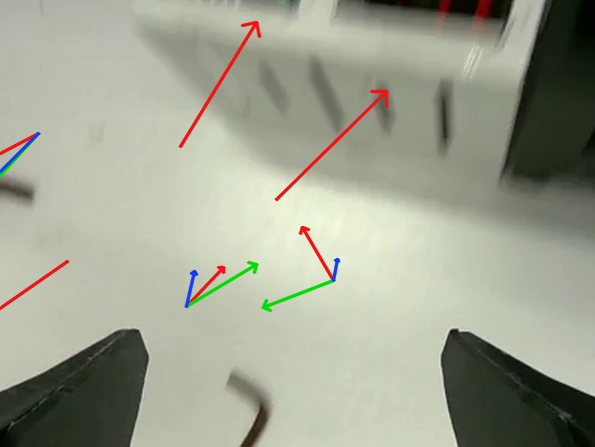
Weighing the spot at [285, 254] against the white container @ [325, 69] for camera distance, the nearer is the white container @ [325, 69].
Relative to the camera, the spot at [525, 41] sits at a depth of 9.4 inches.
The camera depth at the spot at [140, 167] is 16.6 inches.
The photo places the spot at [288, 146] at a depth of 15.6 inches.
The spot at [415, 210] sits 14.4 inches from the camera.
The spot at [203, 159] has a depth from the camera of 16.2 inches.
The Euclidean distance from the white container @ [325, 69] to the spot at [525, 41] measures 3.5 inches.
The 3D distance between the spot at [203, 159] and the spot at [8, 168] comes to 6.4 inches.
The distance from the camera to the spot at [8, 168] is 17.8 inches.
